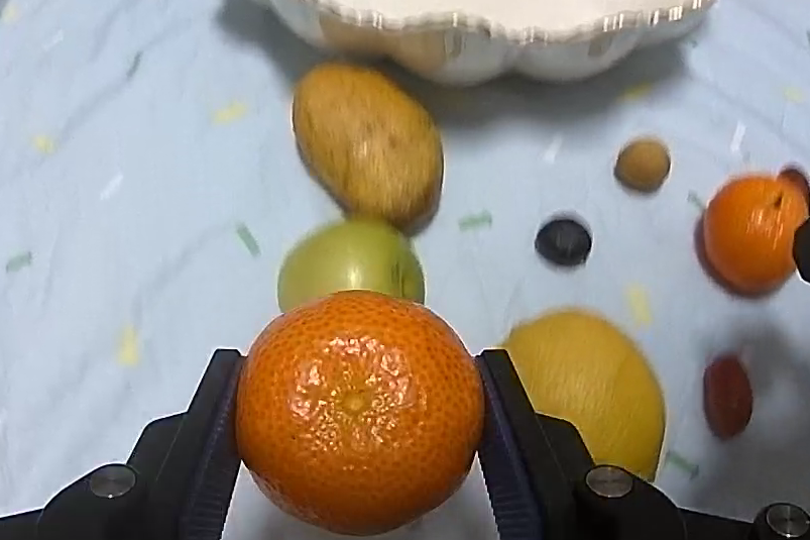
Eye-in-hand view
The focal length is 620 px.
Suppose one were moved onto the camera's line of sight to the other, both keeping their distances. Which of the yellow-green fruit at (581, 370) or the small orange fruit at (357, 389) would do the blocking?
the small orange fruit

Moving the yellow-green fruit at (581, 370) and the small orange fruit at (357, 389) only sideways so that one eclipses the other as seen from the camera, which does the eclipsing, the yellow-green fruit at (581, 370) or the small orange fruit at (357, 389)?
the small orange fruit

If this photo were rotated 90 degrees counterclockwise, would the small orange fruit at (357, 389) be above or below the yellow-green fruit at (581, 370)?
below

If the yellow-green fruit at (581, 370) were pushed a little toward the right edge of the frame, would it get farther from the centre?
yes

